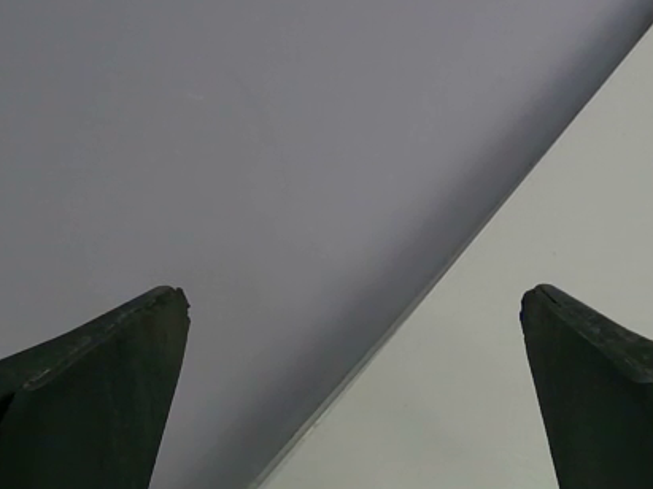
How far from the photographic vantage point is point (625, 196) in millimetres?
383

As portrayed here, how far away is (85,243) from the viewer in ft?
0.779

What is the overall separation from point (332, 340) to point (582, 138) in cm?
22.5

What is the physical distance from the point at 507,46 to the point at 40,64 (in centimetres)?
29.2

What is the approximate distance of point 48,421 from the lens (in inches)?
3.72

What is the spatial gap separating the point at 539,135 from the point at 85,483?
437 millimetres

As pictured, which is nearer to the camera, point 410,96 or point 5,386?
point 5,386

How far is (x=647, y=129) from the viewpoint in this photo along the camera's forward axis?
413mm

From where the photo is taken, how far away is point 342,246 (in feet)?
1.149

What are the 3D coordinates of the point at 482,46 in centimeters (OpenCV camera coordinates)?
(9.5, -12.1, 37.2)

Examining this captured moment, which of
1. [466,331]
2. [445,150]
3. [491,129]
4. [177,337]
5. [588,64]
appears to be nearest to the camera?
[177,337]

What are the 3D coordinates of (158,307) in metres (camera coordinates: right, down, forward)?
(-0.036, 0.013, 0.138)

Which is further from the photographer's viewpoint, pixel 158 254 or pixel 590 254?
pixel 590 254

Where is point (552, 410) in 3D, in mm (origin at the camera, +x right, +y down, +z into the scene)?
(47, 35, 127)

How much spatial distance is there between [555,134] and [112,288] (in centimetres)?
35.9

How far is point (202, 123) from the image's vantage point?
0.829 ft

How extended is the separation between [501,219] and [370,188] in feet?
0.333

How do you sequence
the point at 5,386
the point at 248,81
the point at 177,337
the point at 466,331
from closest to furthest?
the point at 5,386, the point at 177,337, the point at 248,81, the point at 466,331

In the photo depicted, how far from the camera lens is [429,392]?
1.099 feet

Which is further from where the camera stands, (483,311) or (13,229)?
(483,311)

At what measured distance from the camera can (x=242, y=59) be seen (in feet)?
0.830

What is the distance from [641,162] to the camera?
1.301 ft

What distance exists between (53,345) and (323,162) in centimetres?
21.5
